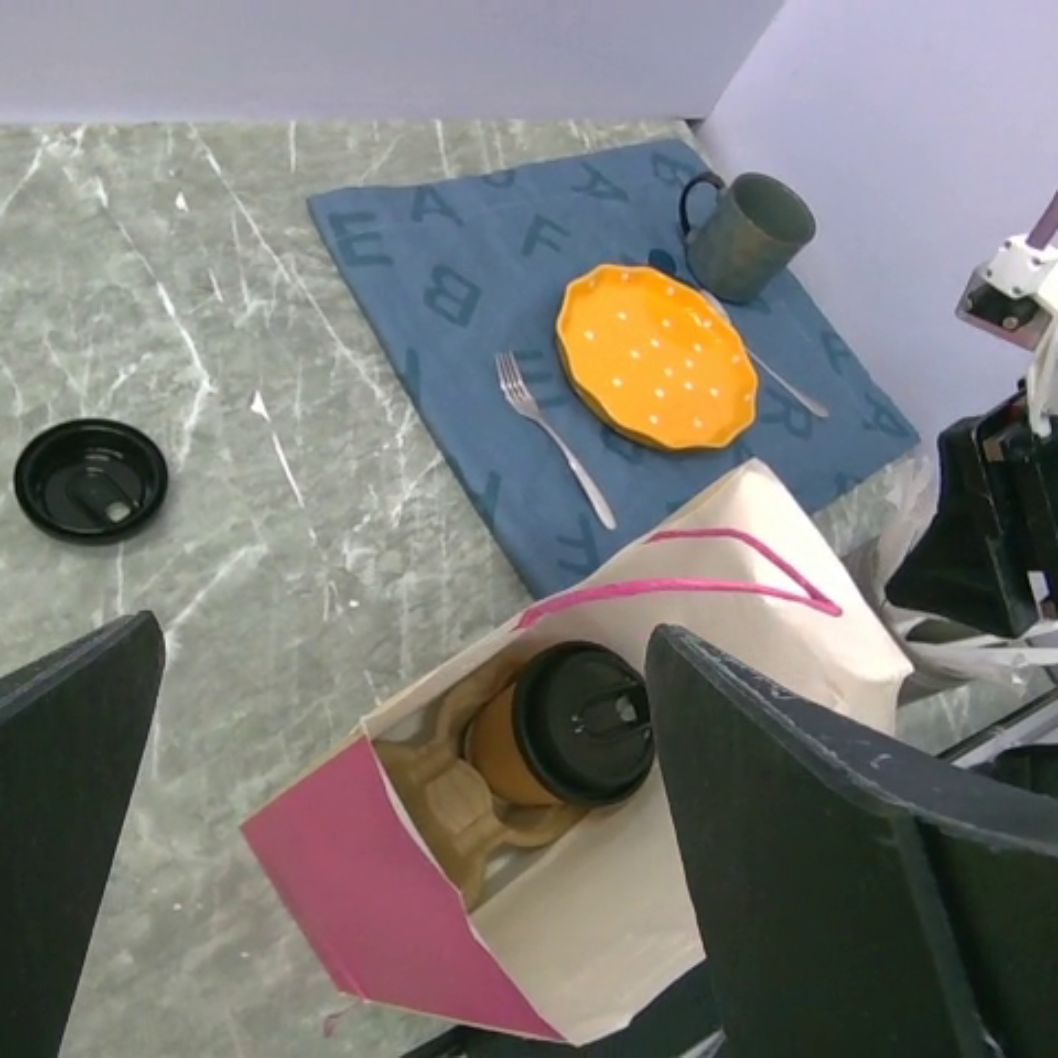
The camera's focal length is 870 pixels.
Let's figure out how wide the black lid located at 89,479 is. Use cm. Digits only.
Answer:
8.8
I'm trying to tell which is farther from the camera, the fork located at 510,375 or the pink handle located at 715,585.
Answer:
fork
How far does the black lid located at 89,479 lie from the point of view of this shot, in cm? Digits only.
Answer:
54.7
